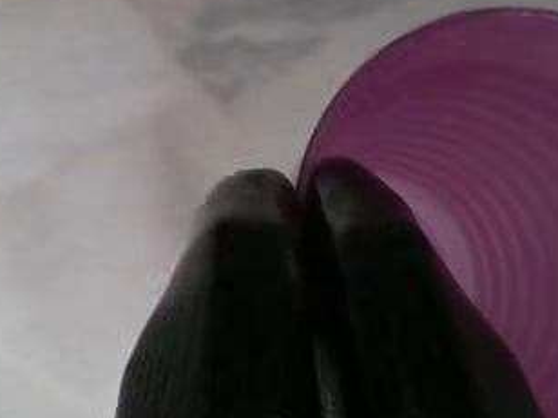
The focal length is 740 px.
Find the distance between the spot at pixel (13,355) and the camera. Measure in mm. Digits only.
720
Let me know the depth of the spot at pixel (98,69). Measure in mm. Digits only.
733
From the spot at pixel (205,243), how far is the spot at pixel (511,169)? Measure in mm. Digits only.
89
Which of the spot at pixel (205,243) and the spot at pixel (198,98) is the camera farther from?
spot at pixel (198,98)
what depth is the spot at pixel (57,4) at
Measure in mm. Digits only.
738
